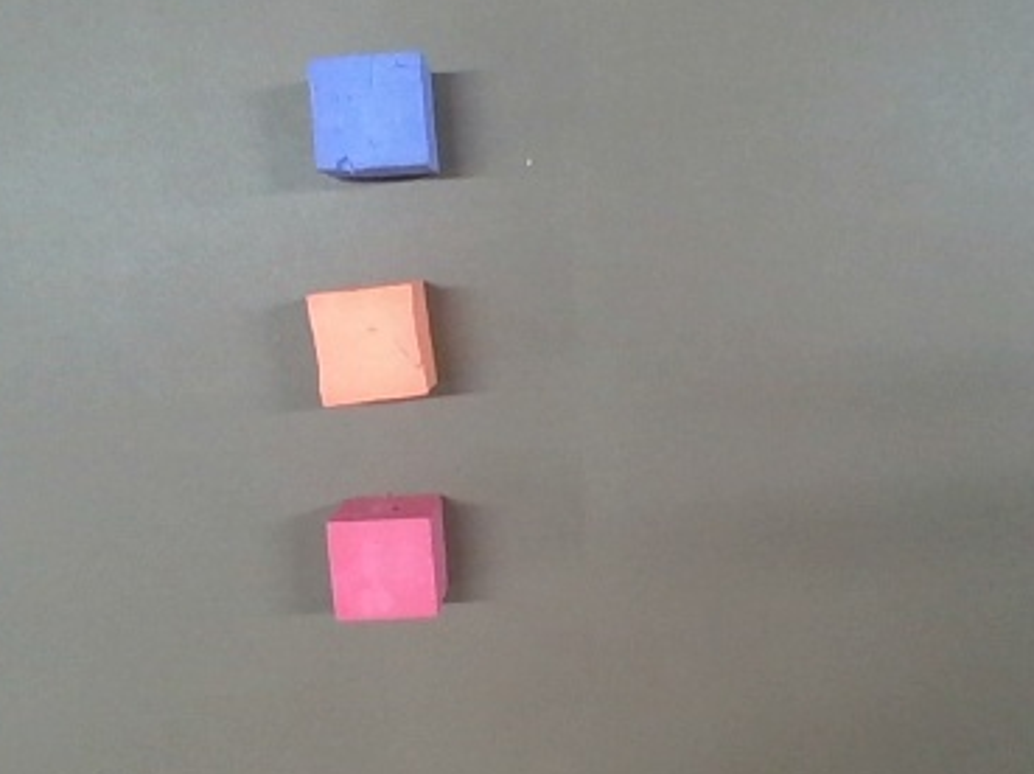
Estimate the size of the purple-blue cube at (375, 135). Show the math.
Real size ~ 6.4 cm
Endpoints: (370, 55), (378, 179)
Apparent size = sqrt((378 - 370)**2 + (179 - 55)**2) = 124 px
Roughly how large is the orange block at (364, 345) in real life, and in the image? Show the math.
Real size ~ 6.4 cm
Endpoints: (315, 352), (432, 337)
Apparent size = sqrt((432 - 315)**2 + (352 - 337)**2) = 118 px
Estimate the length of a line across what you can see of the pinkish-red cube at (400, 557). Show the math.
Real size ~ 6.7 cm
Endpoints: (330, 561), (447, 556)
Apparent size = sqrt((447 - 330)**2 + (561 - 556)**2) = 117 px
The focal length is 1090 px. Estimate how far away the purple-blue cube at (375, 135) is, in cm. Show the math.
Distance = focal length * real size / apparent size = 1090 * 6.4 / 124 = 56.3 cm
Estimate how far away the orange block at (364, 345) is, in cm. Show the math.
Distance = focal length * real size / apparent size = 1090 * 6.4 / 118 = 59.1 cm
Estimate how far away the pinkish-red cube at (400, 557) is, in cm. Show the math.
Distance = focal length * real size / apparent size = 1090 * 6.7 / 117 = 62.4 cm
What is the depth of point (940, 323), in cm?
65.6
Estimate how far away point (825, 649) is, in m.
0.689
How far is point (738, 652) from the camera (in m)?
0.689
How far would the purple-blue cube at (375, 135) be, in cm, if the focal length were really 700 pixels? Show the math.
Distance = focal length * real size / apparent size = 700 * 6.4 / 124 = 36.1 cm
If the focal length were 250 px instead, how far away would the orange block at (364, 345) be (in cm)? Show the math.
Distance = focal length * real size / apparent size = 250 * 6.4 / 118 = 13.6 cm
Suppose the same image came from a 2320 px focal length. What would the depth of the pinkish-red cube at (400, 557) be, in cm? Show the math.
Distance = focal length * real size / apparent size = 2320 * 6.7 / 117 = 132.9 cm
